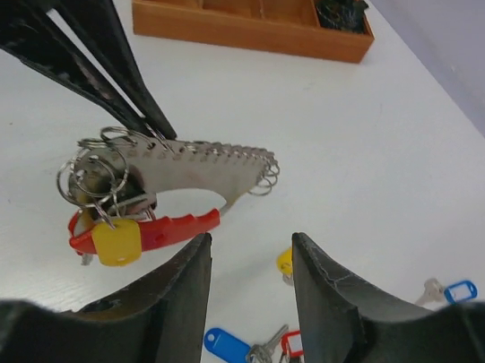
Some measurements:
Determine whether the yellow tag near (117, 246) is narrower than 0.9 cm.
Nope.

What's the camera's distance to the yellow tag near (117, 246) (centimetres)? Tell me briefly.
17 cm.

